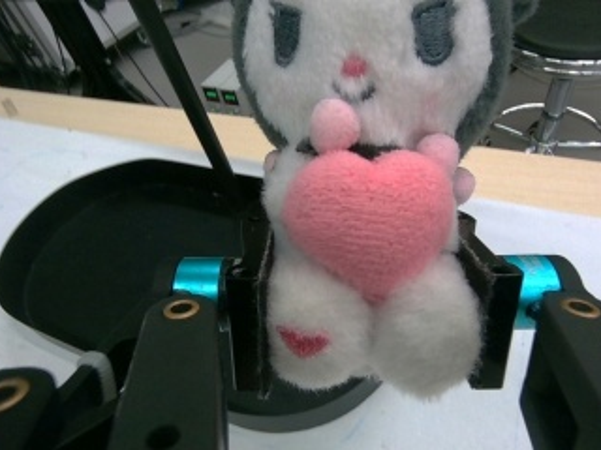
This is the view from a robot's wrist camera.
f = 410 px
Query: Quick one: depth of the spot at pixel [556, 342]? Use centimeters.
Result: 6.4 cm
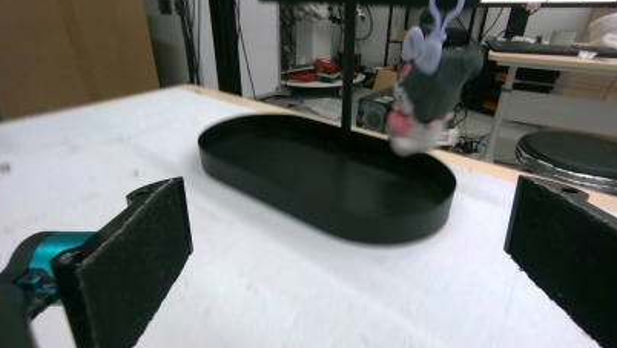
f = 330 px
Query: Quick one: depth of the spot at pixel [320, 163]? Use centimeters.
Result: 39.5 cm
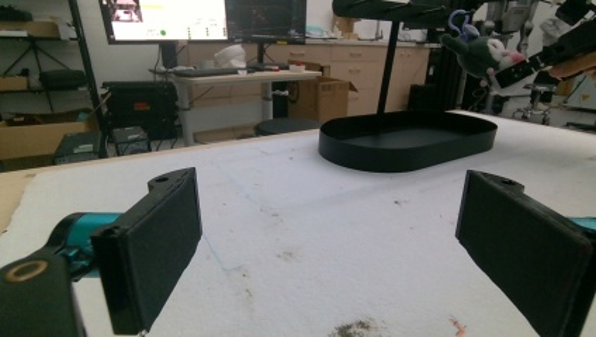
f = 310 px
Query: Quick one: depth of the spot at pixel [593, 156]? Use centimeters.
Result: 43.6 cm
